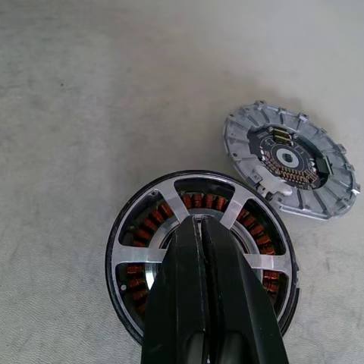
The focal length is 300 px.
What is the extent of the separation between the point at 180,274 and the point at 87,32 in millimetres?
214

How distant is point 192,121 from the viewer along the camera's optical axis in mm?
204

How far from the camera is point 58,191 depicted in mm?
167

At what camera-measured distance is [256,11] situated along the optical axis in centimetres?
26.8

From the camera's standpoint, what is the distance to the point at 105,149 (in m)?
0.183

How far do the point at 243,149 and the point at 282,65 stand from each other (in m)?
0.113

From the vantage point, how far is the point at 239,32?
25.2cm

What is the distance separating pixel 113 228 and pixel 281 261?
0.070 m

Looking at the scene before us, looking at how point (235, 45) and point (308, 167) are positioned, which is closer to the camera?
point (308, 167)

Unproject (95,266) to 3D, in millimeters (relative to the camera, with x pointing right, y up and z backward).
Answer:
(-45, -44, -154)

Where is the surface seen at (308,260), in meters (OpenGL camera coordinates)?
(0.073, -0.045, -0.177)

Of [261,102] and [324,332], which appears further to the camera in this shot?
[261,102]

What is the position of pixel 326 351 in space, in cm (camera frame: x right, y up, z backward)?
(7.5, -8.8, -15.8)

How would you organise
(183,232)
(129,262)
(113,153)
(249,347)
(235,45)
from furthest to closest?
(235,45) → (113,153) → (129,262) → (183,232) → (249,347)

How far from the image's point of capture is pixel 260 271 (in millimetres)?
125

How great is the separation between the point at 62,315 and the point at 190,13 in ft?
0.800

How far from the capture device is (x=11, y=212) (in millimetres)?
157

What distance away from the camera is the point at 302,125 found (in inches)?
8.22

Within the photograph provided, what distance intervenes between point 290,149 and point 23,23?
0.212 meters

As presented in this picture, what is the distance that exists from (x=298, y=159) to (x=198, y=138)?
0.064 meters

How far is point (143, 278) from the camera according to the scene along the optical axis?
0.113 meters

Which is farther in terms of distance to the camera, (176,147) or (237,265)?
(176,147)

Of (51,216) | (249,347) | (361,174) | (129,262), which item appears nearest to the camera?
(249,347)
